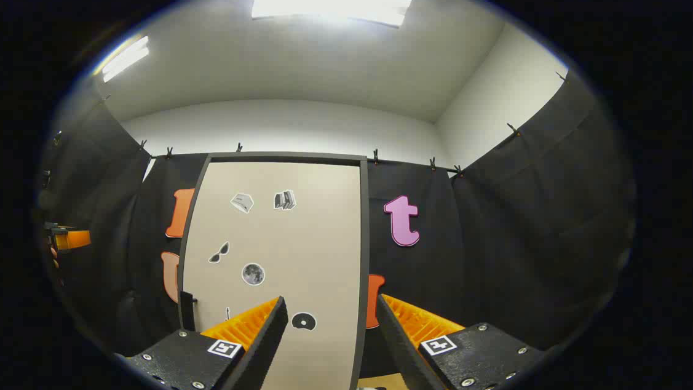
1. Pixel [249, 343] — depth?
Approximately 0.063 meters.
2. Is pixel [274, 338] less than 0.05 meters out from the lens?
No.
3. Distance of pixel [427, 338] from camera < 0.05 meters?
No.
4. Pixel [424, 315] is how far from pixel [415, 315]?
Approximately 0.006 meters.
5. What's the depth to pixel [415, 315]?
Approximately 0.093 meters.
